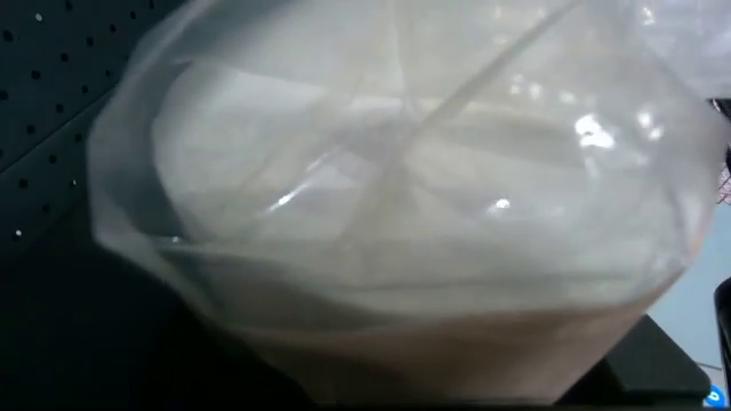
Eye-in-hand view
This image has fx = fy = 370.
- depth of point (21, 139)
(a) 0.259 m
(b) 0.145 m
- a
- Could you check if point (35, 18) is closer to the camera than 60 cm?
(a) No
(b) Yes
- b
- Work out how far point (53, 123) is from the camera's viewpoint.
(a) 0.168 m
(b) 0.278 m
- b
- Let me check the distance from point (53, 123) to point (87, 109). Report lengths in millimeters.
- 30 mm
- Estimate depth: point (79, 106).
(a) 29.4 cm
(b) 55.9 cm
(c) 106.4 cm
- a
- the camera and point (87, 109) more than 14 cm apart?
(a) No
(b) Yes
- b
